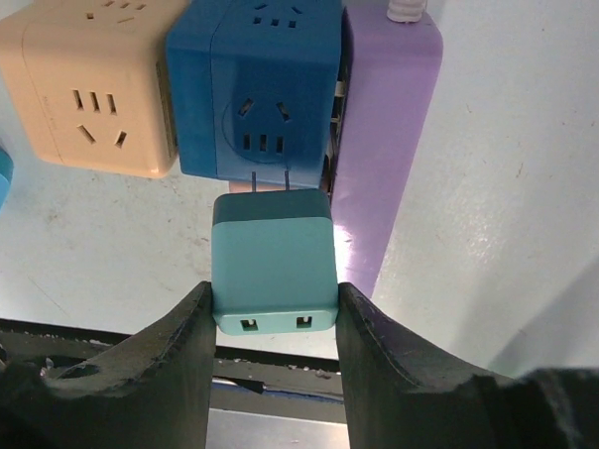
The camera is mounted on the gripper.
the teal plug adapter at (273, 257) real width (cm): 4.0
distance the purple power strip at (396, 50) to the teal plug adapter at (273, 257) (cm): 8.2
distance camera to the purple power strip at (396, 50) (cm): 14.5
